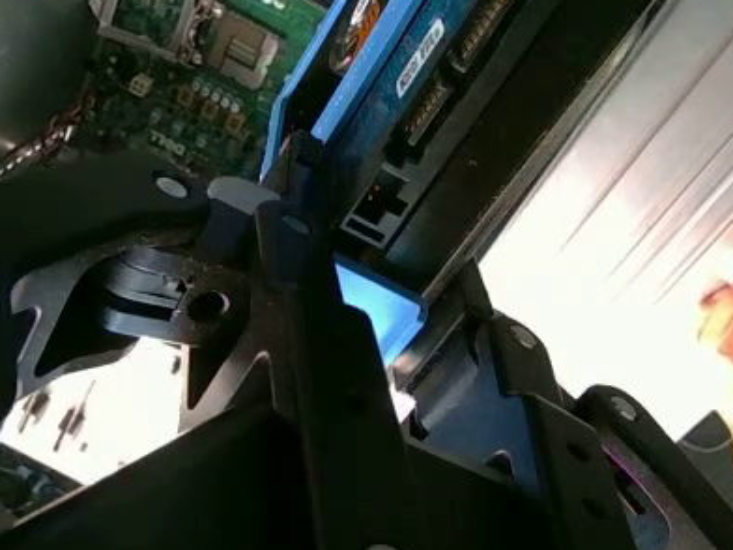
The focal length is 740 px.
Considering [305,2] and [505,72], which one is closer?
[505,72]

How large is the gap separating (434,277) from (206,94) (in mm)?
379

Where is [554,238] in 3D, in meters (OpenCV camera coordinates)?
(0.131, -0.026, 0.524)

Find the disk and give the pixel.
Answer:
[449, 21]

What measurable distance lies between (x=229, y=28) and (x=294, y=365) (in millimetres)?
420

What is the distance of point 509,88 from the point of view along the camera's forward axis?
127mm

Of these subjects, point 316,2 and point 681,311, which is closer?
point 316,2

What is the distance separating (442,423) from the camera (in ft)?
0.414

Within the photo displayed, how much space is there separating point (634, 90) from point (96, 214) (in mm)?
438

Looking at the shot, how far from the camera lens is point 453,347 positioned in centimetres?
13.1

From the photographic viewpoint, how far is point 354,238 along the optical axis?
0.463 ft

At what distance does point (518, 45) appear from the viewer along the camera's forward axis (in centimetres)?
12.4

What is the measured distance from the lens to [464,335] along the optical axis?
13.0 centimetres

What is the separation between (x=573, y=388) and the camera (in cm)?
58.3

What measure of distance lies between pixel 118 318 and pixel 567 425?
67 mm

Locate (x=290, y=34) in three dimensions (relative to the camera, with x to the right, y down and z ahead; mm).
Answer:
(-48, -151, 460)

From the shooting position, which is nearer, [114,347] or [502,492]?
[502,492]

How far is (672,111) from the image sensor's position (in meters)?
0.473
